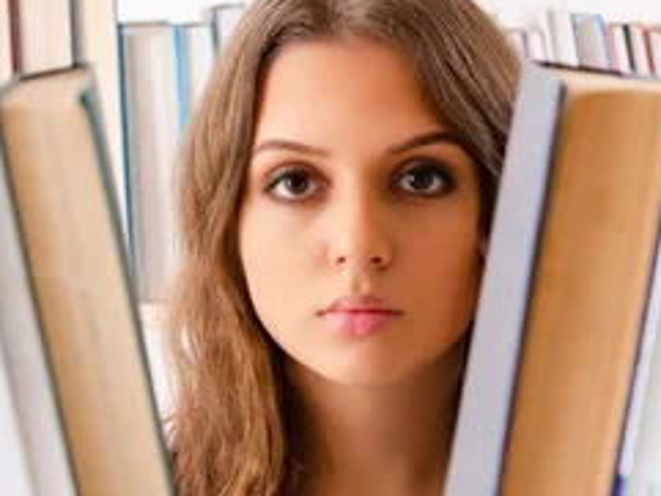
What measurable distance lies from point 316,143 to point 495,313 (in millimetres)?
795

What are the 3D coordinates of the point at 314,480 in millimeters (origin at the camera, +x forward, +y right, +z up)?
(1533, -14, -201)

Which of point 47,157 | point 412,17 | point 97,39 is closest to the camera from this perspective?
point 47,157

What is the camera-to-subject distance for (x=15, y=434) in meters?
0.57

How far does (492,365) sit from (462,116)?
79 centimetres

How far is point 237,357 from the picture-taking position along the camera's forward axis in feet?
4.99

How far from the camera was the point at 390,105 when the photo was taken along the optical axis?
4.60 ft

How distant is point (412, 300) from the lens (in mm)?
1327

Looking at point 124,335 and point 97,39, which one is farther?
point 97,39

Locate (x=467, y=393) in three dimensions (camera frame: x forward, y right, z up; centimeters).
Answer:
(64, 5, -5)

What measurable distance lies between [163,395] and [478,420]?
2.69 meters

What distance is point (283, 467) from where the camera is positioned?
5.00 ft

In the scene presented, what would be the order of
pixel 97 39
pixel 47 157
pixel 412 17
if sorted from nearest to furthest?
pixel 47 157 → pixel 412 17 → pixel 97 39

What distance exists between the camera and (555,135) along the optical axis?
58 cm

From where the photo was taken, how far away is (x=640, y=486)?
1.98 ft

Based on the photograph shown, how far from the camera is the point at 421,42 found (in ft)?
4.66

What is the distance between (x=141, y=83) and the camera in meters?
2.11

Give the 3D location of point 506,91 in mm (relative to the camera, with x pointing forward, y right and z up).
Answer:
(1409, 138, 123)

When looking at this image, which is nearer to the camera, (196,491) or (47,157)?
(47,157)

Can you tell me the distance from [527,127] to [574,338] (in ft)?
0.24

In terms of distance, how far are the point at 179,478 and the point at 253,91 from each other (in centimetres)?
36

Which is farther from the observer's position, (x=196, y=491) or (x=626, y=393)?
(x=196, y=491)

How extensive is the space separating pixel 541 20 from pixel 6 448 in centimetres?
181
